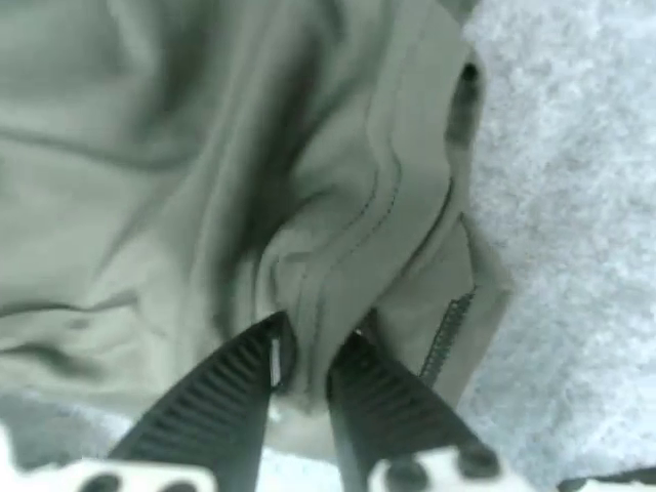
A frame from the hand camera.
lens-to-olive shirt seen at (205, 154) distance = 14.3 cm
distance from camera to the spot at (378, 182) = 13.6 cm
camera distance the spot at (642, 324) minus the spot at (564, 58) = 2.6 cm
camera-to-spot at (24, 233) distance = 15.2 cm
the spot at (78, 116) depth from viewpoint = 13.7 cm
the spot at (486, 428) observed depth = 17.2 cm
